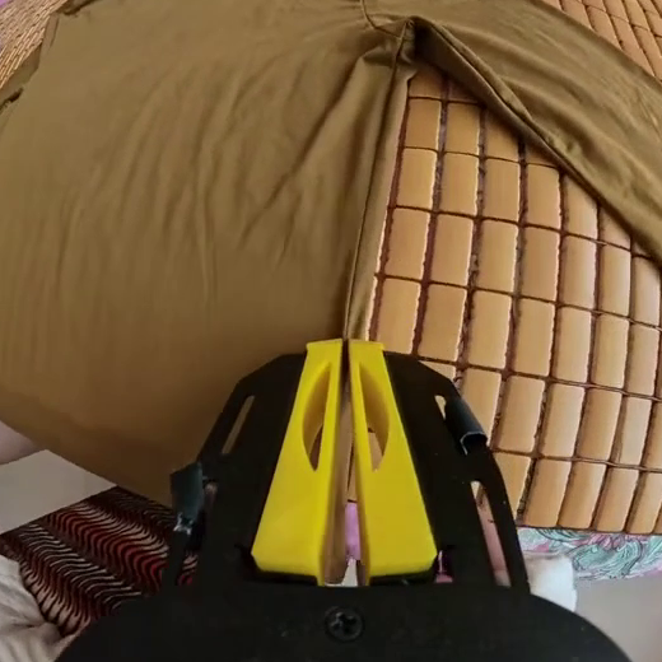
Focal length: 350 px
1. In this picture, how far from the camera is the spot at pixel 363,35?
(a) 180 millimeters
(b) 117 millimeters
a
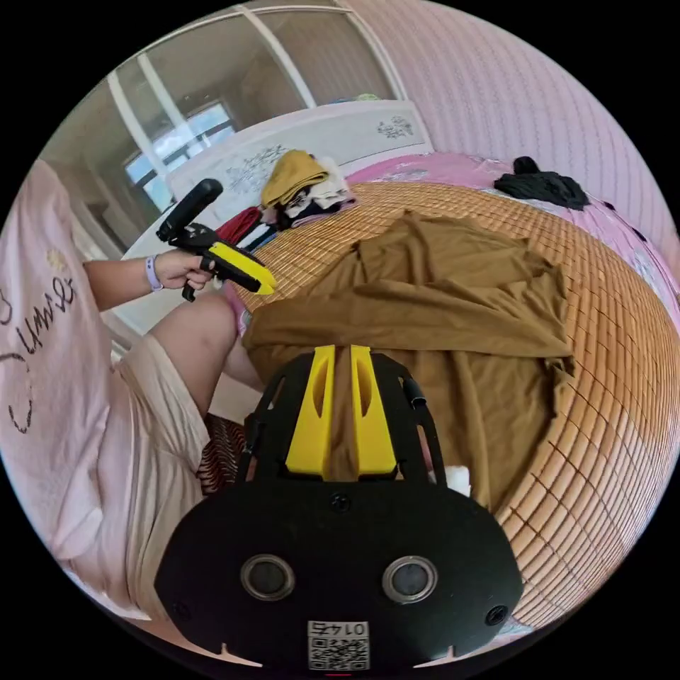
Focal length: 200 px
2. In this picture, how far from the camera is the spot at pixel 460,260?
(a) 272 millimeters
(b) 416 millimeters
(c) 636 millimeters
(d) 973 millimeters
a
